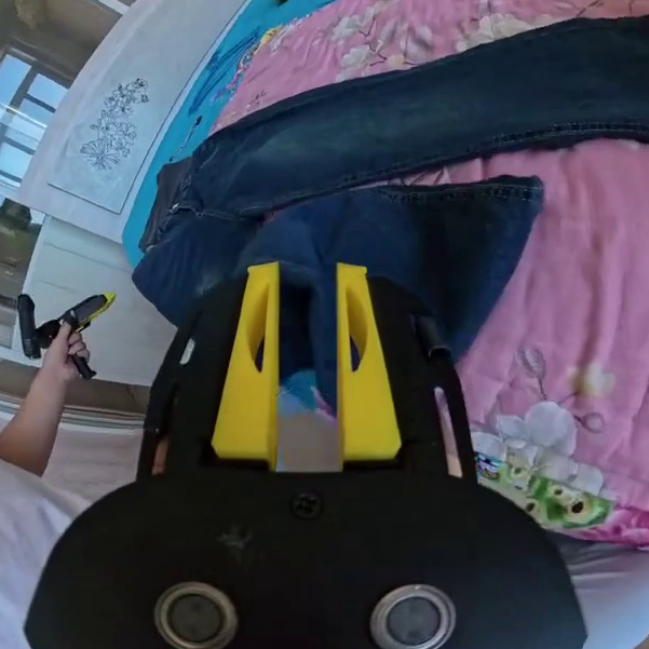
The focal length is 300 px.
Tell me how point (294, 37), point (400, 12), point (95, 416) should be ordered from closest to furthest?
1. point (400, 12)
2. point (294, 37)
3. point (95, 416)

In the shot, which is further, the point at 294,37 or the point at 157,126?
the point at 157,126

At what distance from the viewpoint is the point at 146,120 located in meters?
0.87

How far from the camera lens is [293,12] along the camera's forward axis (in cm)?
58.1

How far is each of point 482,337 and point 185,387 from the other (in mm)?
216

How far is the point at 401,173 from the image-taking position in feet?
0.95

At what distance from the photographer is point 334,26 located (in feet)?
1.35

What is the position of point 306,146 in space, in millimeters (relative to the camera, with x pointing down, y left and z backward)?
(-253, 25, -382)

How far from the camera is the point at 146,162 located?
3.079 feet

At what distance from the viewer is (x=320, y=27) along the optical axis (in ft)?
1.47

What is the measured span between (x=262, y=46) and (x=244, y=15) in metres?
0.58

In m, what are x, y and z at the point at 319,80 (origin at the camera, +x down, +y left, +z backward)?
(-0.418, 0.005, -0.412)

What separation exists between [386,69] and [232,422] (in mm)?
474

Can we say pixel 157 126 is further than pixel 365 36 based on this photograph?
Yes

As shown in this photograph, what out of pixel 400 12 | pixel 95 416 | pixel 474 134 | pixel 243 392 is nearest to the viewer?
pixel 243 392

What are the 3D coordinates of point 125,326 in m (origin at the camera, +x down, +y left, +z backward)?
(0.043, 0.908, -1.218)

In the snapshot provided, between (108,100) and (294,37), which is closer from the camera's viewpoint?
(294,37)

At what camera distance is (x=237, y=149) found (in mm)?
523

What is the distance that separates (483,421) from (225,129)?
2.232ft

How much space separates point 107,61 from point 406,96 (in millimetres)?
1216

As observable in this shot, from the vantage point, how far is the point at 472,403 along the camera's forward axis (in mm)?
219

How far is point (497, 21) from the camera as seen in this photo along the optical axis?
0.21 m

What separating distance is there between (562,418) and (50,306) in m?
1.55
